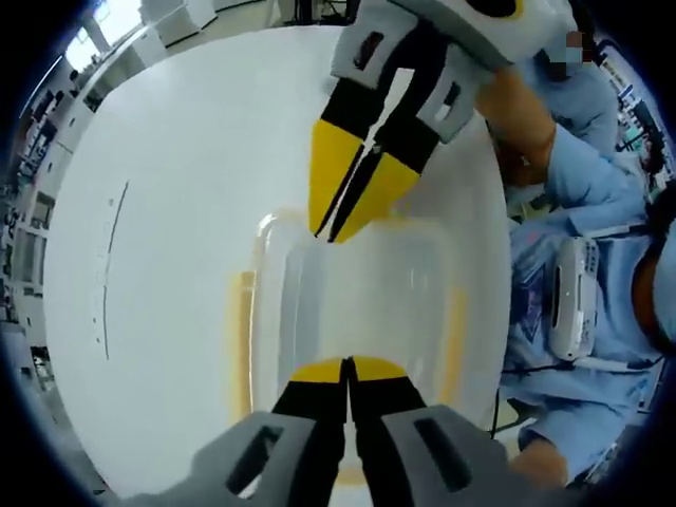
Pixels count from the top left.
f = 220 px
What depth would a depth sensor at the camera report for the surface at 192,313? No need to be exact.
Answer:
8in
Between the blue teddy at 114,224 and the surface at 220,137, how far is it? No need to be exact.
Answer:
I can't see the blue teddy here.
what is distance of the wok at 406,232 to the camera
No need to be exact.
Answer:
No wok in view, so I can't say.
